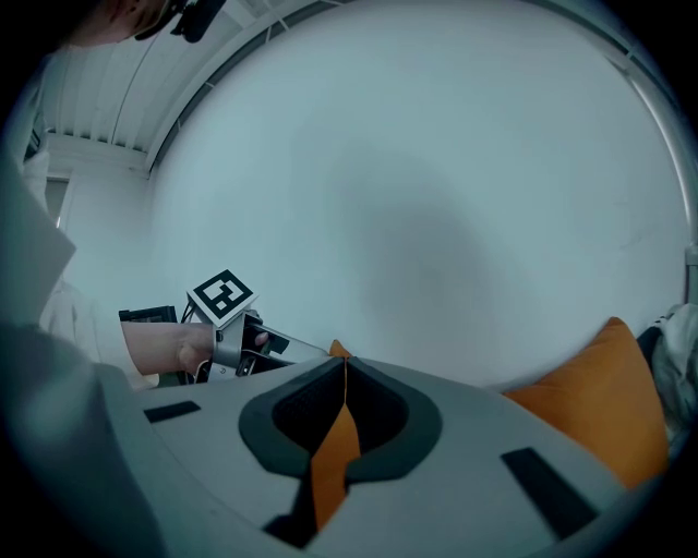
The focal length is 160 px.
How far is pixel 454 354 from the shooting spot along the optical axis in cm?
26.5

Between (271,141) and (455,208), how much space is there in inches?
21.32

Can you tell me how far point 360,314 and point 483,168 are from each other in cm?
38.0

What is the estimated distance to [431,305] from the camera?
10.99 inches

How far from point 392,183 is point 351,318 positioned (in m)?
0.283

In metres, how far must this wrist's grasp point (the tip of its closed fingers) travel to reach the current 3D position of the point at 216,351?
0.134

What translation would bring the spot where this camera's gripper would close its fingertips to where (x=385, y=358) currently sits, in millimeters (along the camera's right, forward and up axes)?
(83, 205, -108)

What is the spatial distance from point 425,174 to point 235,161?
2.069 feet

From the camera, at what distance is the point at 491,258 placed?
0.238 m

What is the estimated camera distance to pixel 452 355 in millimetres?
267

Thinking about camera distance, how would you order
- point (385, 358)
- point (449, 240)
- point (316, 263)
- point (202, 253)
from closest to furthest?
point (449, 240) → point (385, 358) → point (316, 263) → point (202, 253)

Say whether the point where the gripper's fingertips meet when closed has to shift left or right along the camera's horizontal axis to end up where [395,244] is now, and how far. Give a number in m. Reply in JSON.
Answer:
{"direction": "right", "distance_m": 0.095}

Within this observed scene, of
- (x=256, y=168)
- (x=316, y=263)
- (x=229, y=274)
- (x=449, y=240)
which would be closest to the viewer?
(x=229, y=274)

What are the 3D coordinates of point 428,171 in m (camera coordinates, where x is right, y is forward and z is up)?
(0.153, 0.266, 0.205)

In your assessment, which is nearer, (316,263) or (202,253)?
(316,263)

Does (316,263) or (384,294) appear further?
(316,263)

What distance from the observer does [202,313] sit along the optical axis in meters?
0.147

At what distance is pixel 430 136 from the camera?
256 mm

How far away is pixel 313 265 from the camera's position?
35.7cm

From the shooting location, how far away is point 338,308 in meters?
0.342

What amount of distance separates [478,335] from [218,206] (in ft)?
2.746

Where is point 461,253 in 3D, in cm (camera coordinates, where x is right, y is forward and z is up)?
(20.1, 25.7, 4.4)

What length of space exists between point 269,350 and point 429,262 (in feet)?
0.928

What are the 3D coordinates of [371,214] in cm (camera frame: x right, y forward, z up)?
(4.6, 30.9, 12.6)

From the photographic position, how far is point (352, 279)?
1.078 ft

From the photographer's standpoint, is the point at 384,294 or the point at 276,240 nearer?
the point at 384,294

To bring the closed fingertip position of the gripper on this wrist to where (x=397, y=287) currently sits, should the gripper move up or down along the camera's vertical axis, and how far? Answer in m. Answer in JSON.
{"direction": "up", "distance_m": 0.037}
